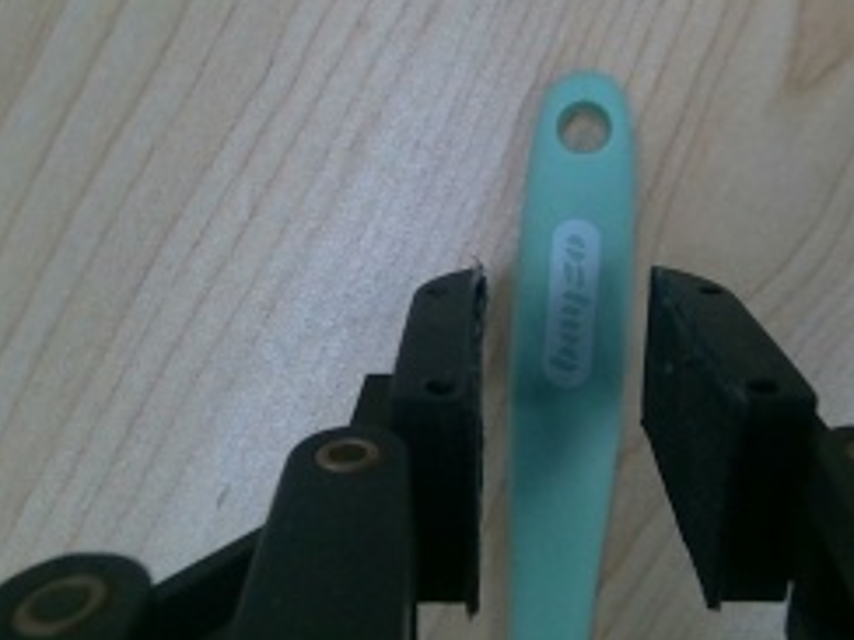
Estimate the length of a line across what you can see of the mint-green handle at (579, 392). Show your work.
Physical size ≈ 1.4 cm
Opposite edges: (512, 388), (621, 395)
Size in pixels = √((621 - 512)² + (395 - 388)²) = 109 px
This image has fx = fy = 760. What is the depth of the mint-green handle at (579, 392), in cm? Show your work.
Distance from the camera = focal length · physical size / size in pixels = 760 · 1.4 / 109 = 9.8 cm
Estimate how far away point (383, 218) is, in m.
0.120
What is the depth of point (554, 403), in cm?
9.6
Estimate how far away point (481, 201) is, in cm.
11.9
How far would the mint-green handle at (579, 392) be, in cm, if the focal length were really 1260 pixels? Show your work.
Distance from the camera = focal length · physical size / size in pixels = 1260 · 1.4 / 109 = 16.2 cm
